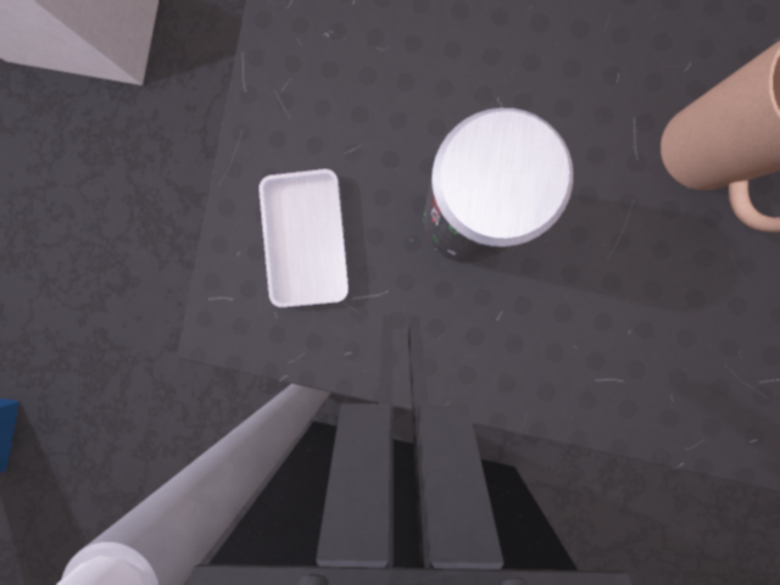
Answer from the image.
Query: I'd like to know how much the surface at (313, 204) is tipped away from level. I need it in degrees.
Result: about 0°
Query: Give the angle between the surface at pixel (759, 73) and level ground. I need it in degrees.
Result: about 88°
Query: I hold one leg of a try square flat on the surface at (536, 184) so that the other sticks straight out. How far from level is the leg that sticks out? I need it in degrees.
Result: about 90°
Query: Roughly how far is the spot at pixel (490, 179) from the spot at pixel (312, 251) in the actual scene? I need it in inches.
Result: about 6.6 inches
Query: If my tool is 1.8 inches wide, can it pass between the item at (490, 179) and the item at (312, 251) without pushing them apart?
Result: yes
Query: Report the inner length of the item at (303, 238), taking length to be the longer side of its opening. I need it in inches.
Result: about 4.2 inches
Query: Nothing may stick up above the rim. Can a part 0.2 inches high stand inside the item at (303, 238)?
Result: yes
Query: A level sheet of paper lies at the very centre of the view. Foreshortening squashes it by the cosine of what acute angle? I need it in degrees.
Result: about 3°
